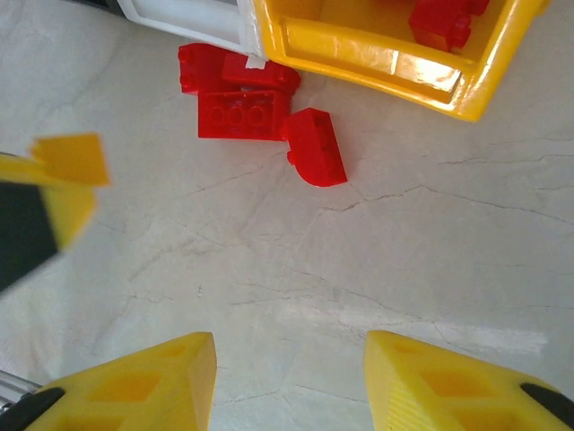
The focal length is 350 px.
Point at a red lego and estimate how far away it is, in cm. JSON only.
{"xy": [314, 154], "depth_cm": 20.7}
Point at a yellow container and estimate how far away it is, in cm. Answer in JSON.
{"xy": [355, 40], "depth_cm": 16.7}
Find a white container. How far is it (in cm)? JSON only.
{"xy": [221, 22], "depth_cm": 21.4}
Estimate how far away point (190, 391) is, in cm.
7.1
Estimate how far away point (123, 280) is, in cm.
36.1
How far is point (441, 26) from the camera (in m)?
0.162
